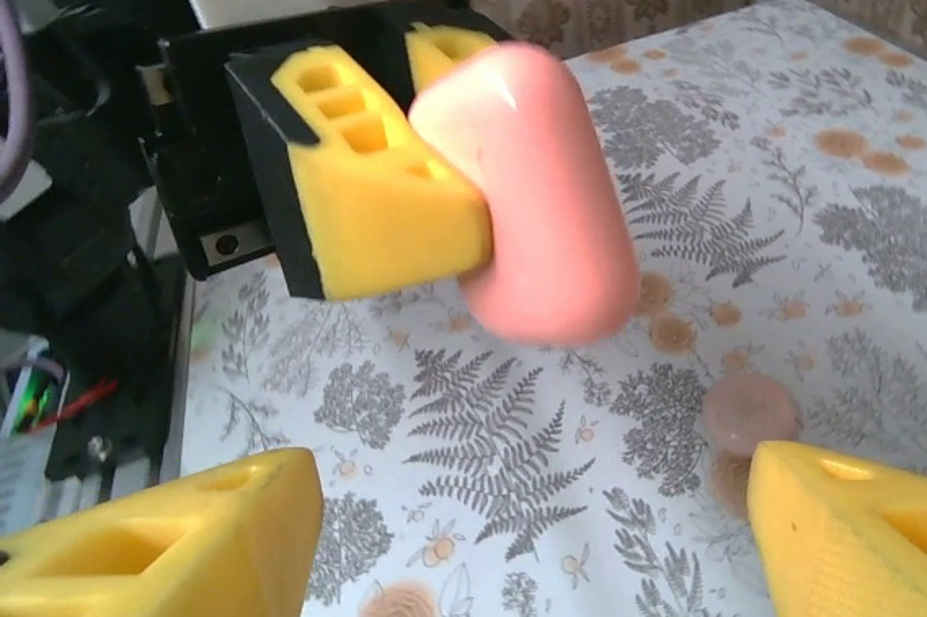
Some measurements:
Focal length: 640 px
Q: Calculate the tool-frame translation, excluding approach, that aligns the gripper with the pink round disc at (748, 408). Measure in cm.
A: 12.2 cm to the right; 16.3 cm down.
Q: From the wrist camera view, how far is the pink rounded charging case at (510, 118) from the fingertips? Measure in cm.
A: 5.8 cm.
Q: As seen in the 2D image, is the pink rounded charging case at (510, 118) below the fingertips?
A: No.
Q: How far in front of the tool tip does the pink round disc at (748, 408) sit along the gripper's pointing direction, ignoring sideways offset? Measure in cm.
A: 20.5 cm.
